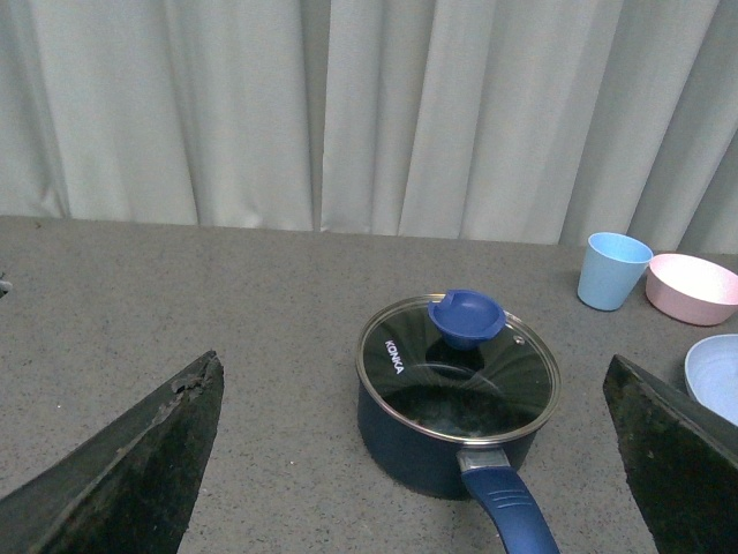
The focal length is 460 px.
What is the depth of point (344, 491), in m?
0.370
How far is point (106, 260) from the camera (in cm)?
63.3
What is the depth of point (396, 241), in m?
0.722
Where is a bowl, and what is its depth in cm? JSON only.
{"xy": [680, 297], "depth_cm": 57.8}
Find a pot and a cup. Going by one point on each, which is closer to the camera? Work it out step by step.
Pot: at (452, 418), depth ≈ 33.1 cm
Cup: at (616, 259), depth ≈ 55.5 cm
Comparison: 33.1 < 55.5
Answer: pot
